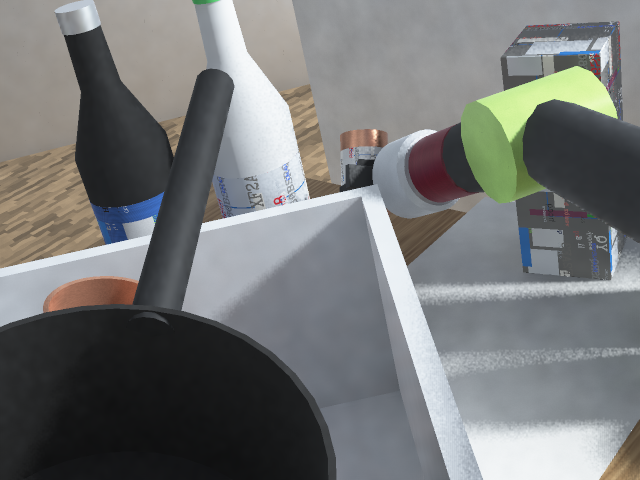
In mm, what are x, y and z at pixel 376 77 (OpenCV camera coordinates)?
(71, -205, 1141)

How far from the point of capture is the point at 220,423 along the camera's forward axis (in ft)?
1.359

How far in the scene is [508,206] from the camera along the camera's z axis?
898mm

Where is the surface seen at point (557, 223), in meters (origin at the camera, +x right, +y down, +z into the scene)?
(0.197, -0.014, 0.750)

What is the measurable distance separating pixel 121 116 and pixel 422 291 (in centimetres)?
29.9

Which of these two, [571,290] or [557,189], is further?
[571,290]

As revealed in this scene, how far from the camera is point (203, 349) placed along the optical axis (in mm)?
393

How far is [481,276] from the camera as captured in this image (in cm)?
80.0

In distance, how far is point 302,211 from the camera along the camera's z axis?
60.3cm

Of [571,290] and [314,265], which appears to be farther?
[571,290]

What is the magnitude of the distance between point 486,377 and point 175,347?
0.345 meters

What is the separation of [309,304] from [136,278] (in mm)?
121

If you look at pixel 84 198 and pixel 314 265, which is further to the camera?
pixel 84 198

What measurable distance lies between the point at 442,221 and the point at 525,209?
0.151m

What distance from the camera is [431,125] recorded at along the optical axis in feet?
3.669

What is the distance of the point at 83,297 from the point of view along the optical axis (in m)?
0.533

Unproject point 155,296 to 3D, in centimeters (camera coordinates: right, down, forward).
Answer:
(-7.1, 2.5, 39.3)

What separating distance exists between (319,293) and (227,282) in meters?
0.065

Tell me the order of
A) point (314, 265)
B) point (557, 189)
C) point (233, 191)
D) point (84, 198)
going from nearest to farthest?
point (557, 189) < point (314, 265) < point (233, 191) < point (84, 198)

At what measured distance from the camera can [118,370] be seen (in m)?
0.407

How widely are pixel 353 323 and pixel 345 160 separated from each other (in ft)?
0.602

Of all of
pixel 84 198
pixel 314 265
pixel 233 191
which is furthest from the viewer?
pixel 84 198

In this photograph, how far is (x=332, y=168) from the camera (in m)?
1.287
